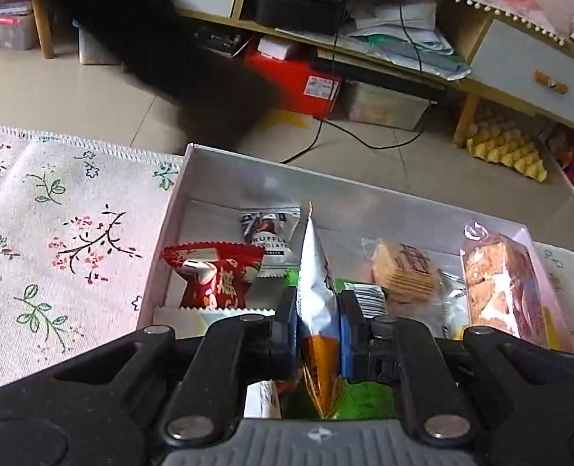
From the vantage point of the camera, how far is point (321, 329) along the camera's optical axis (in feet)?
0.390

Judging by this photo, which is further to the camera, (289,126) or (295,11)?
(289,126)

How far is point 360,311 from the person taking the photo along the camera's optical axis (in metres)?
0.116

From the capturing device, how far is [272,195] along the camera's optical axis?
0.894 feet

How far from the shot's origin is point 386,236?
0.971 ft

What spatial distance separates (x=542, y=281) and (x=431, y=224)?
9.1 centimetres

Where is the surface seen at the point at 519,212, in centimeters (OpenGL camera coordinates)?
(57.6, 4.2, -97.2)

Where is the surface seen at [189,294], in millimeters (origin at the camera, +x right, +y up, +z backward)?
(-46, -29, -199)

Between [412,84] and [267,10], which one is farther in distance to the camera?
[412,84]

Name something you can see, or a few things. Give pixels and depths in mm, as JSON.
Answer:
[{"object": "white-and-orange foil packet", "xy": [315, 299], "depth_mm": 123}, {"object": "low cabinet", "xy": [544, 76], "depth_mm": 876}]

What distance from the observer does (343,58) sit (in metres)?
0.885

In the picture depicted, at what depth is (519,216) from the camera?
3.151ft

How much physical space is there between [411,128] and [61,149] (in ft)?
3.060

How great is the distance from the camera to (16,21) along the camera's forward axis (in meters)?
0.823

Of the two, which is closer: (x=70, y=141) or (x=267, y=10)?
(x=70, y=141)

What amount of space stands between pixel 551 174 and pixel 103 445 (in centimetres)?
140.7

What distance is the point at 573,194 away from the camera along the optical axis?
1128 mm

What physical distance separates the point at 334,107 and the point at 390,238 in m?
0.798
